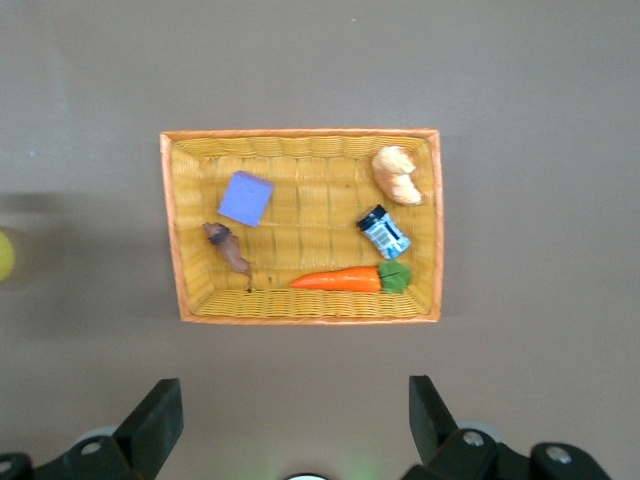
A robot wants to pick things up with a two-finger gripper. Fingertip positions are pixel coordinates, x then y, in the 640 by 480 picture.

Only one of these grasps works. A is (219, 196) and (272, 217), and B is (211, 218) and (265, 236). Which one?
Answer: A

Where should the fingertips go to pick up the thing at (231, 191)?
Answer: [[224, 188], [274, 209]]

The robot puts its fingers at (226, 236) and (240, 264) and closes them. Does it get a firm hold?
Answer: No

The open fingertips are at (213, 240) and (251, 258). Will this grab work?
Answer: No

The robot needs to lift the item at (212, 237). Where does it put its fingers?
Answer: [[219, 257], [246, 243]]

